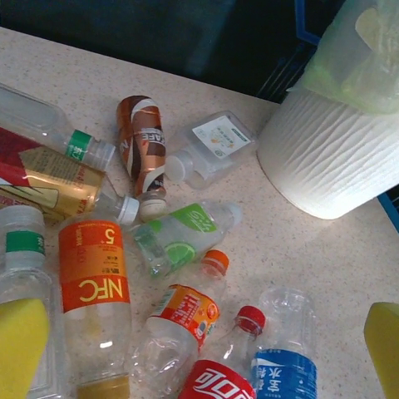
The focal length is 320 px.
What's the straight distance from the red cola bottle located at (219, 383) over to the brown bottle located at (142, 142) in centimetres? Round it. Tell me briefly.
Looks like 27 cm.
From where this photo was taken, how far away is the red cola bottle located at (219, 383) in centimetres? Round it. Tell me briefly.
Roughly 27 cm from the viewpoint.
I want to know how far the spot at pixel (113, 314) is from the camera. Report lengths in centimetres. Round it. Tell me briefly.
27 cm or so.
